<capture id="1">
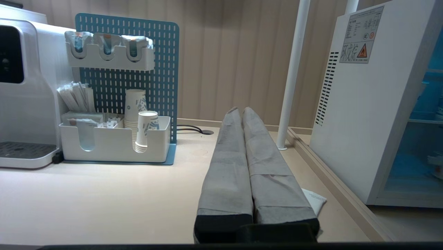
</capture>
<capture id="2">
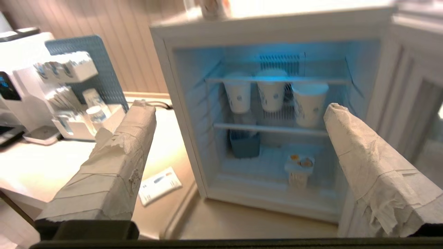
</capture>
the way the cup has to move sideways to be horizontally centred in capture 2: left.
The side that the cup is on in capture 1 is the left.
